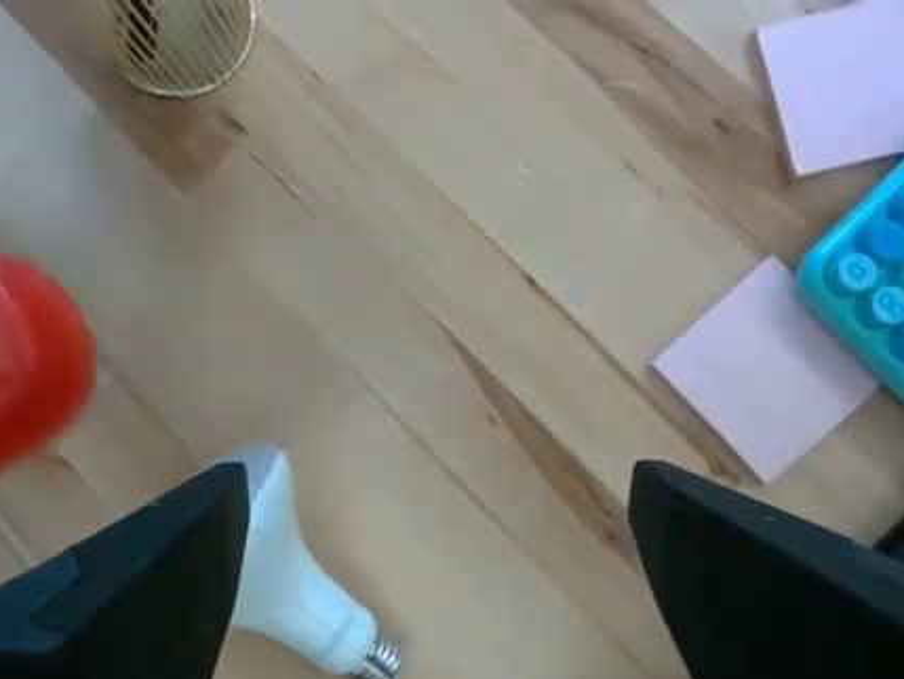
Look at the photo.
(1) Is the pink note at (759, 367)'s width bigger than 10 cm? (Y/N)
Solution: N
